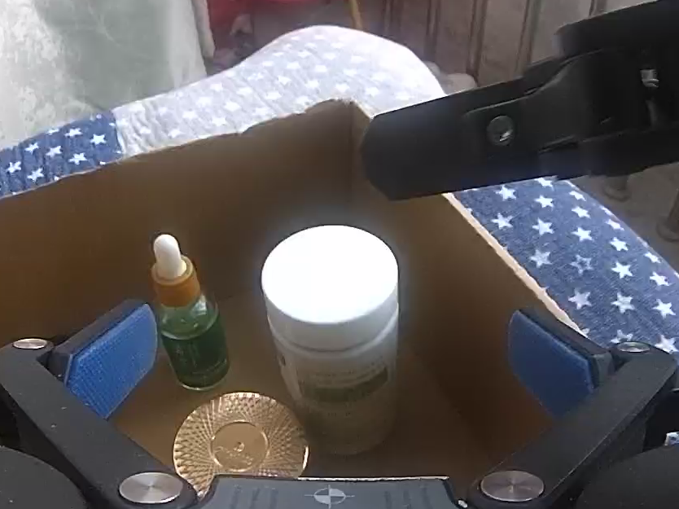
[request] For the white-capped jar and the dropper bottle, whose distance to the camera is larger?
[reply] The dropper bottle.
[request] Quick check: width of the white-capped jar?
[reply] Approx. 47 mm.
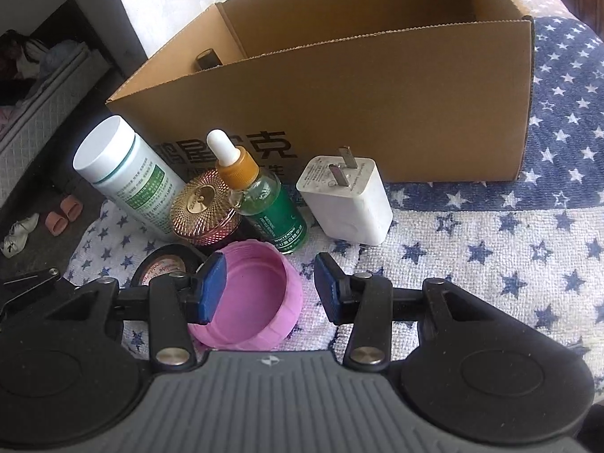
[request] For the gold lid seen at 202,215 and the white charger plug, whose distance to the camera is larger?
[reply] The gold lid.
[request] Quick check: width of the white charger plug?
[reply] Approx. 41 mm.
